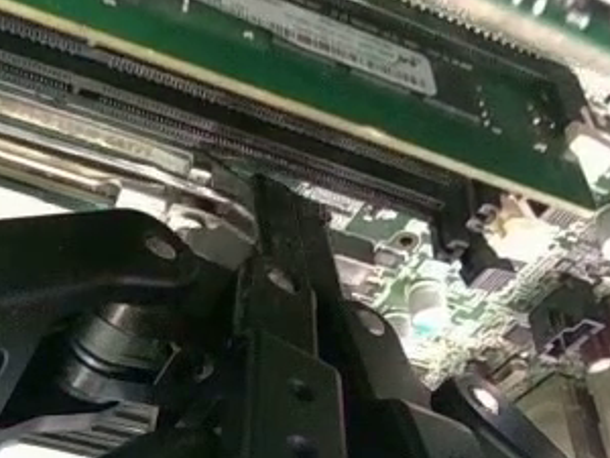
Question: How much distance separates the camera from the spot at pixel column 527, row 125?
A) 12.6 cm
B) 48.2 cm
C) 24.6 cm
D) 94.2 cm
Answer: A

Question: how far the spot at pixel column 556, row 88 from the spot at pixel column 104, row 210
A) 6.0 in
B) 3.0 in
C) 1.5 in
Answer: B

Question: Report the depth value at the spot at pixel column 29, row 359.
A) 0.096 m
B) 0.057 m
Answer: A

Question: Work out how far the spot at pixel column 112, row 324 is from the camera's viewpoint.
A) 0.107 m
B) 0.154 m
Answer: A

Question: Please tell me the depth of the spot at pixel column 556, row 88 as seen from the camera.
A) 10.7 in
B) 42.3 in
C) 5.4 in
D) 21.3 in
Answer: C

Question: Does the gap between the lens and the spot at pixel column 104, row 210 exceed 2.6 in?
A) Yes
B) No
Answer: A

